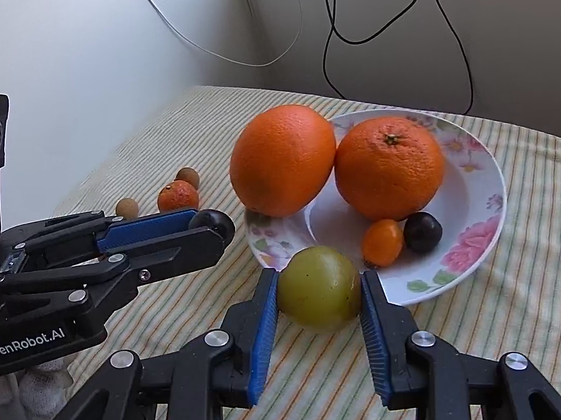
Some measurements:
the dark fruit at pixel <422, 230> real width = 2.4 cm.
nearer item, the green plum at pixel <319, 283> vs the dark fruit at pixel <422, 230> = The green plum.
the flowered plate at pixel <468, 205> depth from viewpoint = 19.1 cm.
the smaller orange at pixel <382, 242> grasp width = 2.5 cm.
